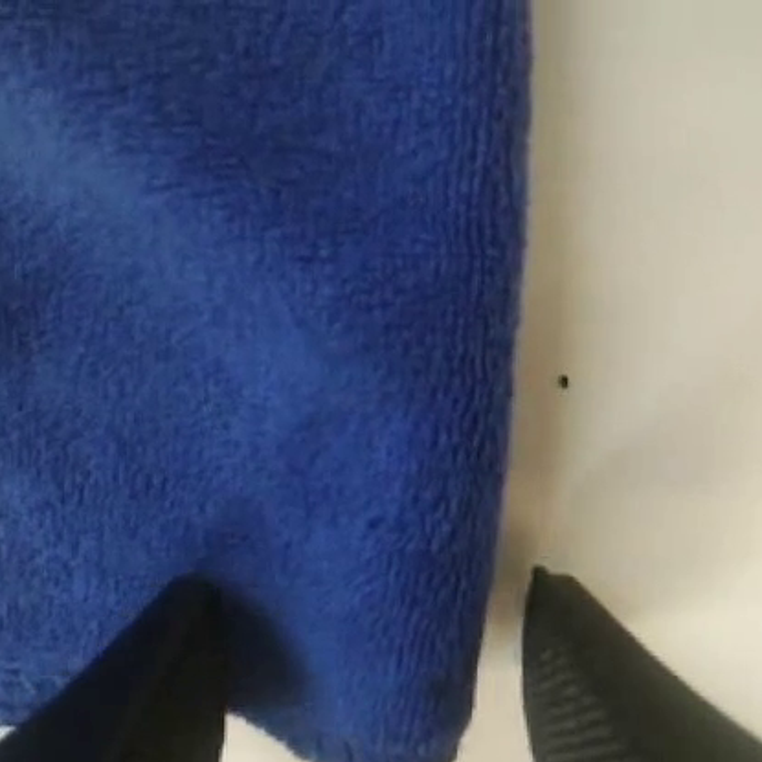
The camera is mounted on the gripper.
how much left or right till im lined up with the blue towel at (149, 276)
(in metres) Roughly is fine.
left: 0.03 meters
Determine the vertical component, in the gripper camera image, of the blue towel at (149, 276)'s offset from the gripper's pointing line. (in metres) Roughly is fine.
up: 0.05 meters
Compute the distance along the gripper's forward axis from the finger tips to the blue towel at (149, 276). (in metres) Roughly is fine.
approximately 0.01 meters
